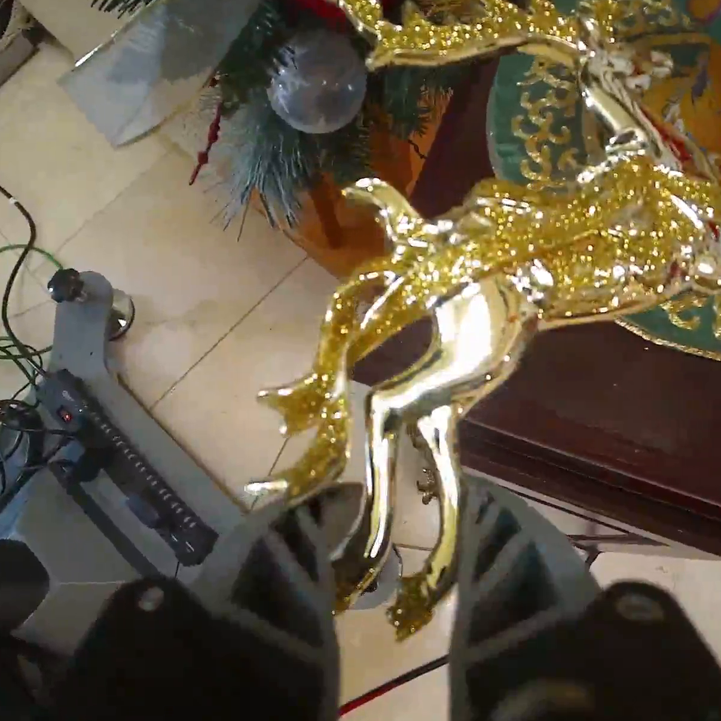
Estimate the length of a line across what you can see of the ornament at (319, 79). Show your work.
Actual size: about 7.7 cm
Opposite edges: (303, 131), (335, 32)
Apparent size = sqrt((335 - 303)^2 + (131 - 32)^2) = 104 px
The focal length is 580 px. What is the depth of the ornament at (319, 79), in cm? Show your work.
Distance = focal length * actual size / apparent size = 580 * 7.7 / 104 = 42.9 cm
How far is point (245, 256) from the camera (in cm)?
108.7
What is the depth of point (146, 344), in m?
1.044
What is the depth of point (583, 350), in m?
0.272
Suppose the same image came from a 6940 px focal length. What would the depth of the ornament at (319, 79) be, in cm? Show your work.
Distance = focal length * actual size / apparent size = 6940 * 7.7 / 104 = 513.8 cm
